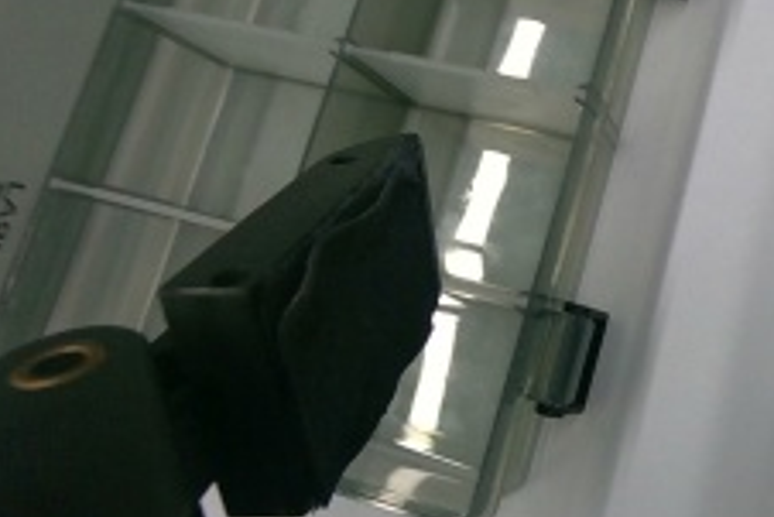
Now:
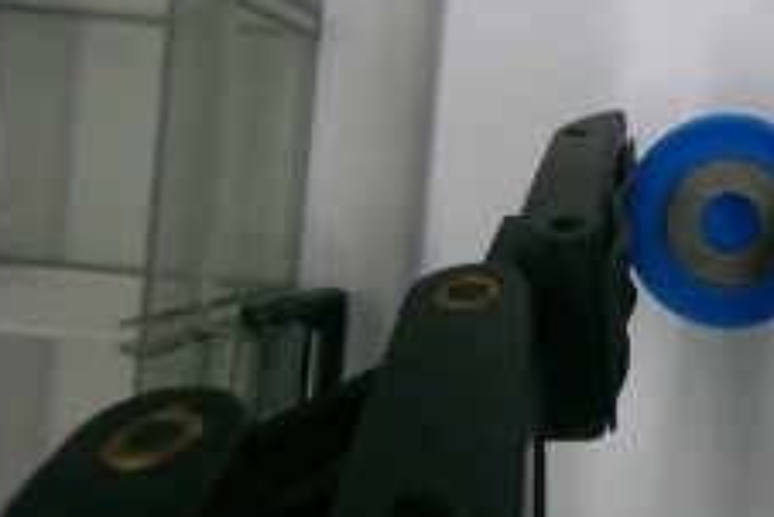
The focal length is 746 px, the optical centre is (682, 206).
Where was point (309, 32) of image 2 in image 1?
[614, 147]
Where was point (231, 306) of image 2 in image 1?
[561, 299]
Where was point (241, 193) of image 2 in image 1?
[576, 233]
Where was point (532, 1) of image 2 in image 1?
[754, 144]
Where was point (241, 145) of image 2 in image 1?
[583, 205]
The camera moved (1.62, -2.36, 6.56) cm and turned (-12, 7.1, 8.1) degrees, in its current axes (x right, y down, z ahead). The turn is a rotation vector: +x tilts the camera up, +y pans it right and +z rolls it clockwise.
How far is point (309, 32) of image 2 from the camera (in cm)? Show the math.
Same point in image 1: (614, 147)
Lens distortion: small
Corrected for the turn = (614, 147) rotated by (12, -7.1, -8.1) degrees = (495, 0)
Disparity in x = 495 − 309 = 186 px
Pixels from centre = 495 − 682 = -187 px
Depth = (focal length × move right − pixels from centre × move ahead) ÷ disparity = (746 × 1.62 − (-187) × 6.56) ÷ 186 = (1208.52 − (-1226.72)) ÷ 186 = 2435.24 ÷ 186 = 13.1 cm
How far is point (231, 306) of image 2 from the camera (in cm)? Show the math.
Same point in image 1: (561, 299)
Lens distortion: small
Corrected for the turn = (561, 299) rotated by (12, -7.1, -8.1) degrees = (468, 166)
Disparity in x = 468 − 231 = 237 px
Pixels from centre = 468 − 682 = -214 px
Depth = (focal length × move right − pixels from centre × move ahead) ÷ disparity = (746 × 1.62 − (-214) × 6.56) ÷ 237 = (1208.52 − (-1403.84)) ÷ 237 = 2612.36 ÷ 237 = 11.0 cm
